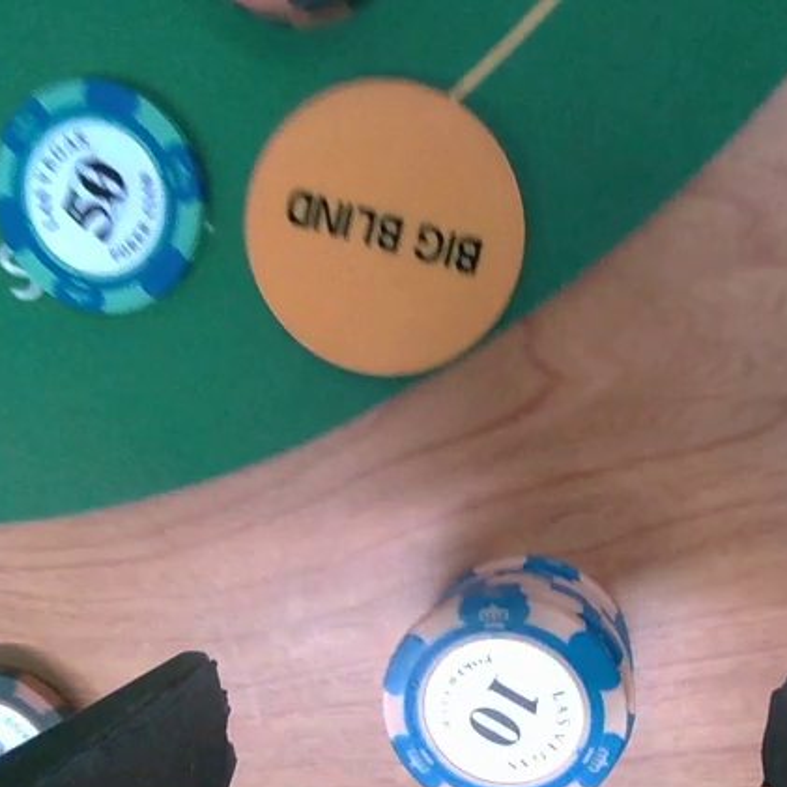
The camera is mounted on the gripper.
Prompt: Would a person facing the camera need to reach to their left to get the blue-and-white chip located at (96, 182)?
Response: No

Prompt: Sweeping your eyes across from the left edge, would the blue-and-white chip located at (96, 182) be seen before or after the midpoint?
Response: Before

